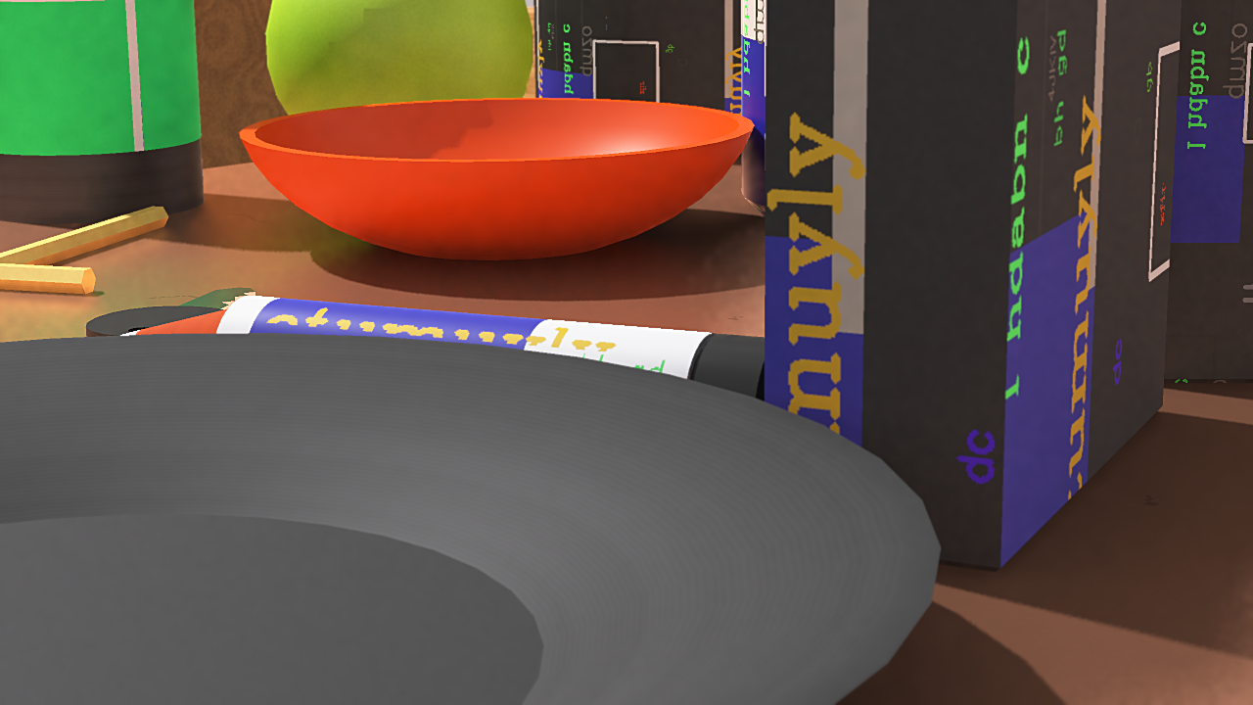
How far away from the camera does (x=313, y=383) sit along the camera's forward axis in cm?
26.6

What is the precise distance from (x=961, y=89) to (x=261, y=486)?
9.2cm

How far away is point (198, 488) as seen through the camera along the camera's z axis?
25.0cm

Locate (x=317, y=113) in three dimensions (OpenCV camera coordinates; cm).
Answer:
(-6.7, -5.2, 46.6)

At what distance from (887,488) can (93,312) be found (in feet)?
0.682

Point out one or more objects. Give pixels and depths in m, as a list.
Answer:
- bowl (497, 191): 0.393 m

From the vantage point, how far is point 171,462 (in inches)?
10.00

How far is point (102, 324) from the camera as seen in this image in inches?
13.90

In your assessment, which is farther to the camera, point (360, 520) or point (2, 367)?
point (2, 367)

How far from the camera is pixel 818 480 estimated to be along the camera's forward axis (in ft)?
0.707

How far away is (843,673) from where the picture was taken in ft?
0.529

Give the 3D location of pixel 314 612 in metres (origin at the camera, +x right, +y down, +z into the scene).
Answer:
(-0.031, 0.026, 0.214)

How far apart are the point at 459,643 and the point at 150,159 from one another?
0.959 feet

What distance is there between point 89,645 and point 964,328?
0.096 meters

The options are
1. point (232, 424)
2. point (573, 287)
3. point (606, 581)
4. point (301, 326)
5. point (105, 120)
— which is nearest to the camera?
point (606, 581)

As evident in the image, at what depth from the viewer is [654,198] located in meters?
0.408

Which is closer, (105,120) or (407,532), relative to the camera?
(407,532)

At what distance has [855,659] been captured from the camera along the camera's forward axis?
6.45 inches
